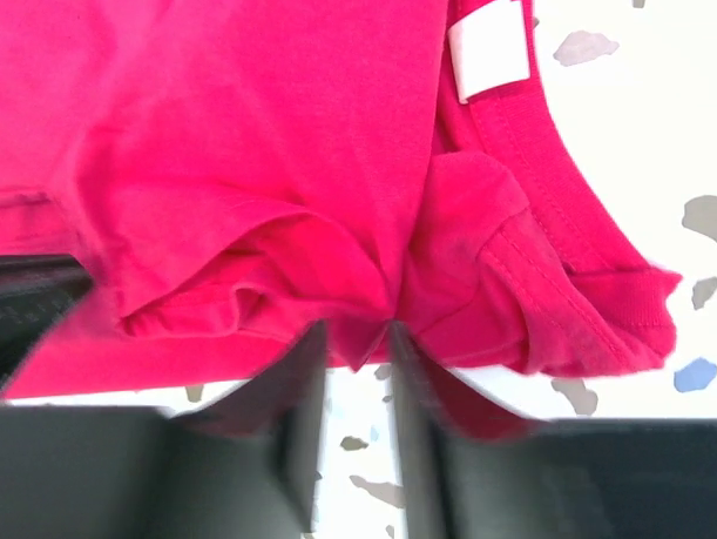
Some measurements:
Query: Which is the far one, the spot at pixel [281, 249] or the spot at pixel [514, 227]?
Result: the spot at pixel [281, 249]
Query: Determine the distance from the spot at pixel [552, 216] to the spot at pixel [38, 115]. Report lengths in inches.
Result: about 8.8 in
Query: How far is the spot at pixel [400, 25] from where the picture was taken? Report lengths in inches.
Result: about 6.1 in
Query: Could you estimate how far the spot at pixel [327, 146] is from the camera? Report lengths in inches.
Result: about 6.5 in
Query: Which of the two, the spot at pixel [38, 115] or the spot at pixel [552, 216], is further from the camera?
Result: the spot at pixel [38, 115]
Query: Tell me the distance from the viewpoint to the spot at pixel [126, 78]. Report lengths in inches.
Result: about 7.3 in
